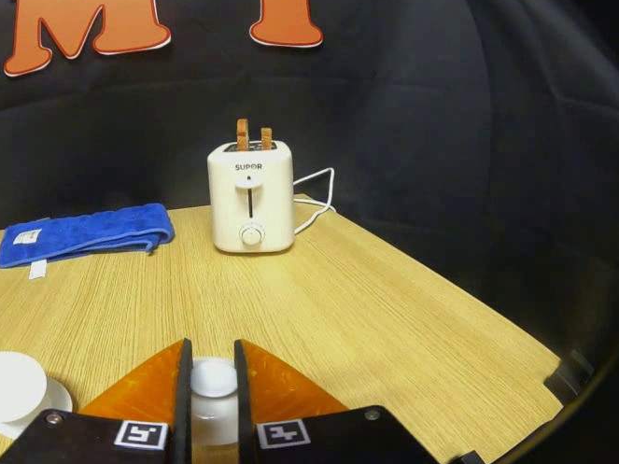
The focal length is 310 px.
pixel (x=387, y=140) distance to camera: 701 mm
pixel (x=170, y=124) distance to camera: 508 mm
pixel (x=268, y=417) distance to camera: 87 mm
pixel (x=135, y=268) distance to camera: 383 mm
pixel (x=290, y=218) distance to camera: 448 mm
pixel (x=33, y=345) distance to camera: 187 mm
